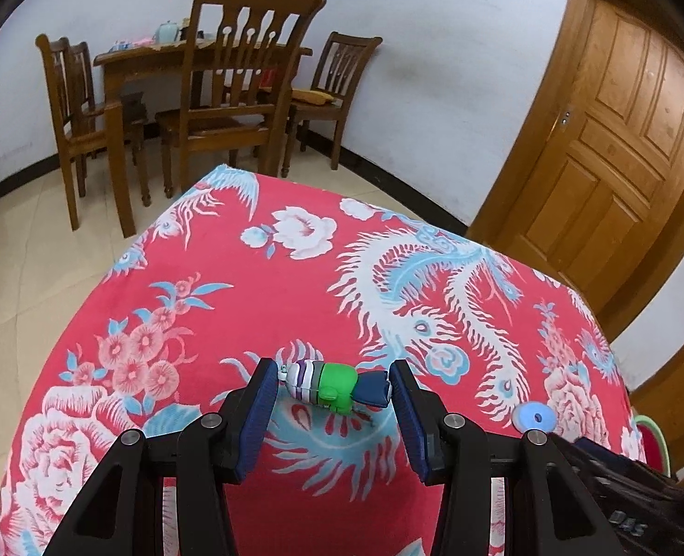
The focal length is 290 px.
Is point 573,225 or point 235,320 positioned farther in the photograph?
point 573,225

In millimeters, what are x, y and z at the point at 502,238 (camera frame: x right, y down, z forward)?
(938, -239, 1473)

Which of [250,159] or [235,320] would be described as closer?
[235,320]

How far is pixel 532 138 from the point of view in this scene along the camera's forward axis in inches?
37.96

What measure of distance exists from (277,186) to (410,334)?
206 mm

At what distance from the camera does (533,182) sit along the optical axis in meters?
1.237

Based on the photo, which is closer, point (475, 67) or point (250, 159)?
point (475, 67)

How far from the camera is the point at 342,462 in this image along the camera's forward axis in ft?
0.389

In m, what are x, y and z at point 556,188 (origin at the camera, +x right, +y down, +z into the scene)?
(1.136, -0.490, 1.144)

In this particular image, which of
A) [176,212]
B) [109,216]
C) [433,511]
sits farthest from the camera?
[109,216]

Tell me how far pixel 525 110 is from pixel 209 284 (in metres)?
1.418

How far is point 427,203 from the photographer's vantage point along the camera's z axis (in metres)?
1.512

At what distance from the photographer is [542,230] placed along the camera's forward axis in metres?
1.280

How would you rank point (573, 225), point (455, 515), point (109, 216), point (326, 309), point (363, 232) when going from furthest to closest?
1. point (573, 225)
2. point (109, 216)
3. point (363, 232)
4. point (326, 309)
5. point (455, 515)

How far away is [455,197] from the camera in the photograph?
1.390 meters

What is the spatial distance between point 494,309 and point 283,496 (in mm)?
230

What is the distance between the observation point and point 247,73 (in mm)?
740

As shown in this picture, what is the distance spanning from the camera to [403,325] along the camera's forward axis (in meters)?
0.196

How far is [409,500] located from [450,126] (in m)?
1.535

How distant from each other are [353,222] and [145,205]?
124.5 cm

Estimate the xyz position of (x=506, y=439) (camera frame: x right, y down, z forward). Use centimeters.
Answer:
(5.1, 4.9, 6.8)

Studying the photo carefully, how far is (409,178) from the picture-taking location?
1540mm

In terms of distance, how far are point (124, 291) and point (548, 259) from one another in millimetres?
1733
